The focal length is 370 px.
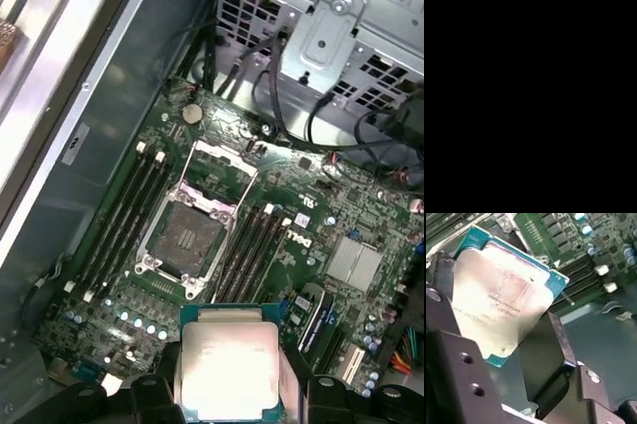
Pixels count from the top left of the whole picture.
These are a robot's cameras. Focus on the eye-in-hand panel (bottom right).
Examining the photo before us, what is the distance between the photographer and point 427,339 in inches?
3.61

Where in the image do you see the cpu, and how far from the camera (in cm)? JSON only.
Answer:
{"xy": [500, 300], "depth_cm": 15.2}

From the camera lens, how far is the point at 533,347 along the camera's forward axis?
0.16m

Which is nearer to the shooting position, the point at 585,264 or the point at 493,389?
the point at 493,389

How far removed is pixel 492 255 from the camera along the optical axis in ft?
0.47

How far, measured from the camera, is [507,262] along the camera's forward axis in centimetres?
14.6

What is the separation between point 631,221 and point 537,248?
3.25 inches

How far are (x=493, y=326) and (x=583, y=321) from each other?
8.60 inches

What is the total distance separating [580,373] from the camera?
129mm

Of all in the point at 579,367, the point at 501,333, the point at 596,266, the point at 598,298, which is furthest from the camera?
the point at 598,298

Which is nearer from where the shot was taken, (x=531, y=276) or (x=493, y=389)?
(x=493, y=389)

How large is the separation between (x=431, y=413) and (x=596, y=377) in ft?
0.24

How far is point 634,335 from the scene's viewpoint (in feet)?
1.03

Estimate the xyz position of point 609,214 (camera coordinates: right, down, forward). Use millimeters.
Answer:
(66, -89, 334)

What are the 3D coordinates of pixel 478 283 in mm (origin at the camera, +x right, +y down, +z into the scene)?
(-22, -14, 147)

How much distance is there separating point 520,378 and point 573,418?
235mm

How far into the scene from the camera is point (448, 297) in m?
0.12

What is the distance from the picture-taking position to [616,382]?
280mm
